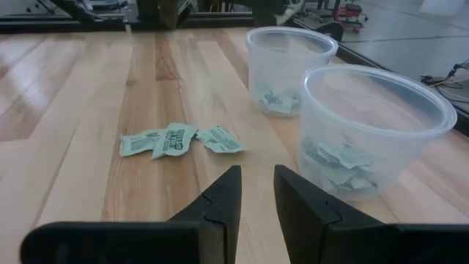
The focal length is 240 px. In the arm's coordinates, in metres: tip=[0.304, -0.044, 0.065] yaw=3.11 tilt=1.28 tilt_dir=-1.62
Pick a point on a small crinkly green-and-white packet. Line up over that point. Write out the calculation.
Small crinkly green-and-white packet: pixel (217, 139)
Spot straight below the gripper: below the picture
Offset right in the picture ≈ -0.025 m
Offset up in the picture ≈ 0.130 m
Picture right, in the arm's axes = (cos(yaw), sin(yaw)) = (cos(3.11), sin(3.11)) = (-1.000, 0.032)
Picture up, in the arm's axes = (-sin(yaw), cos(yaw)) = (-0.032, -1.000)
Move = offset right × picture right + offset up × picture up = -0.025 × (-1.000, 0.032) + 0.130 × (-0.032, -1.000) = (0.021, -0.131) m
New position = tip + move = (0.304, -0.044) + (0.021, -0.131) = (0.325, -0.175) m
Length of the move = √(0.021² + (-0.131)²) = 0.133 m
Lined up before moving (within 0.02 m)? 0.133 ≥ 0.02, so no
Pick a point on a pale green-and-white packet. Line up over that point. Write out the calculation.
Pale green-and-white packet: pixel (173, 145)
Spot straight below the gripper: below the picture
Offset right in the picture ≈ -0.070 m
Offset up in the picture ≈ 0.117 m
Picture right, in the arm's axes = (cos(yaw), sin(yaw)) = (cos(3.11), sin(3.11)) = (-1.000, 0.032)
Picture up, in the arm's axes = (-sin(yaw), cos(yaw)) = (-0.032, -1.000)
Move = offset right × picture right + offset up × picture up = -0.070 × (-1.000, 0.032) + 0.117 × (-0.032, -1.000) = (0.066, -0.119) m
New position = tip + move = (0.304, -0.044) + (0.066, -0.119) = (0.370, -0.163) m
Length of the move = √(0.066² + (-0.119)²) = 0.136 m
Lined up before moving (within 0.02 m)? 0.136 ≥ 0.02, so no
